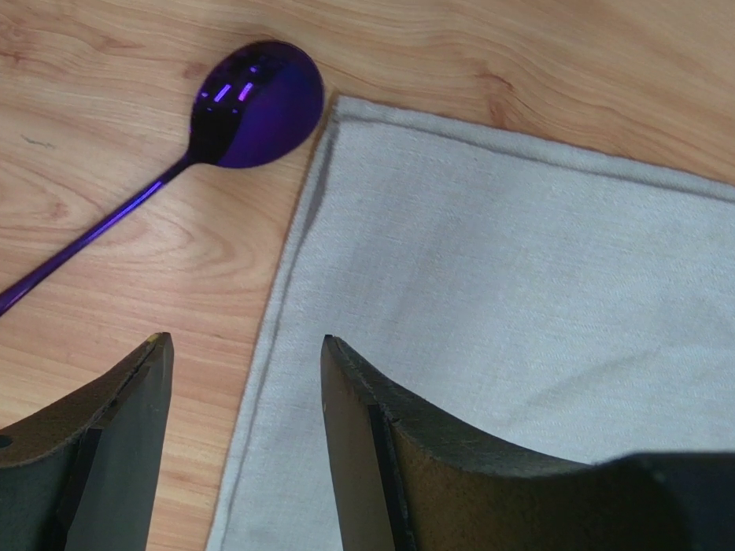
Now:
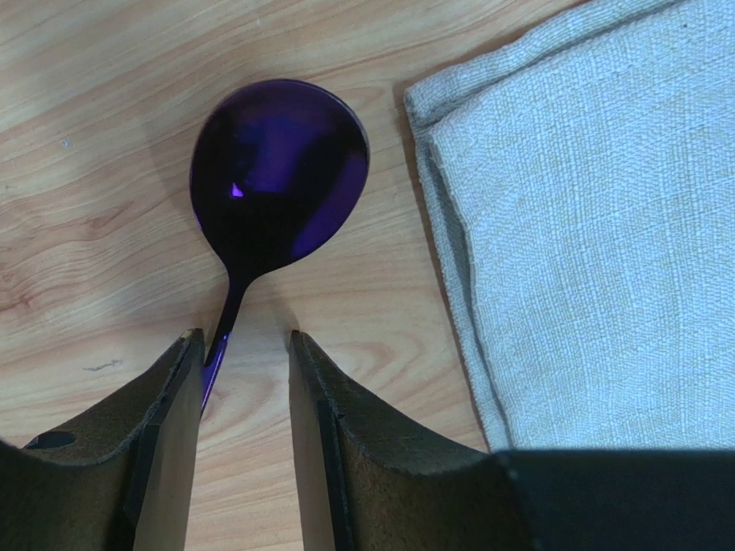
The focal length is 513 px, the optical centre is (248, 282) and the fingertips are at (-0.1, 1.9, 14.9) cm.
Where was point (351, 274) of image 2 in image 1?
[242, 186]
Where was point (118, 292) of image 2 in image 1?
[89, 97]
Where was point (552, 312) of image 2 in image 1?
[338, 282]
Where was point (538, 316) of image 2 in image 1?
[330, 280]
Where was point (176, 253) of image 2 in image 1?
[148, 99]
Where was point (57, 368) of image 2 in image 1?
[1, 122]
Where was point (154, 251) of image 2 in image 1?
[134, 87]
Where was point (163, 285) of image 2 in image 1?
[123, 113]
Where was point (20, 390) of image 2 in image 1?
out of view
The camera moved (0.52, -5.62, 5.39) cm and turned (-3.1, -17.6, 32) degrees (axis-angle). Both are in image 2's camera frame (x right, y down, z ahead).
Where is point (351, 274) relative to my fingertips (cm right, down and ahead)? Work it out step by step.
Same point in image 1: (242, 186)
Lens distortion: small
Without the rotation = (242, 186) rotated by (3.1, 17.6, -32) degrees = (335, 130)
Disparity in y = 130 - 274 = -144 px
Pixels from centre = 130 - 282 = -152 px
Depth = (focal length · move down - pixels from centre · move ahead) / disparity = (513 · (-5.62) - (-152) · 5.39) / (-144) = (-2883.06 - (-819.28)) / (-144) = -2063.78 / (-144) = 14.3 cm
Right of the camera = (x - centre x) · depth / focal length = (351 - 248) · 14.3 / 513 = 2.9 cm
Down from the camera = (y - centre y) · depth / focal length = (274 - 282) · 14.3 / 513 = -0.2 cm
Offset = (right, down, depth) - fingertips = (2.9, -0.2, 14.3) - (-0.1, 1.9, 14.9) = (3.0, -2.1, -0.6) cm
Between the fingers? no
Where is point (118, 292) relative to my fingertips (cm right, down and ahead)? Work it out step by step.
Same point in image 1: (89, 97)
Lens distortion: small
Without the rotation = (89, 97) rotated by (3.1, 17.6, -32) degrees = (167, 146)
Disparity in y = 146 - 292 = -146 px
Pixels from centre = 146 - 282 = -136 px
Depth = (focal length · move down - pixels from centre · move ahead) / disparity = (513 · (-5.62) - (-136) · 5.39) / (-146) = (-2883.06 - (-733.04)) / (-146) = -2150.02 / (-146) = 14.7 cm
Right of the camera = (x - centre x) · depth / focal length = (118 - 248) · 14.7 / 513 = -3.7 cm
Down from the camera = (y - centre y) · depth / focal length = (292 - 282) · 14.7 / 513 = 0.3 cm
Offset = (right, down, depth) - fingertips = (-3.7, 0.3, 14.7) - (-0.1, 1.9, 14.9) = (-3.6, -1.6, -0.2) cm
Between the fingers? maybe
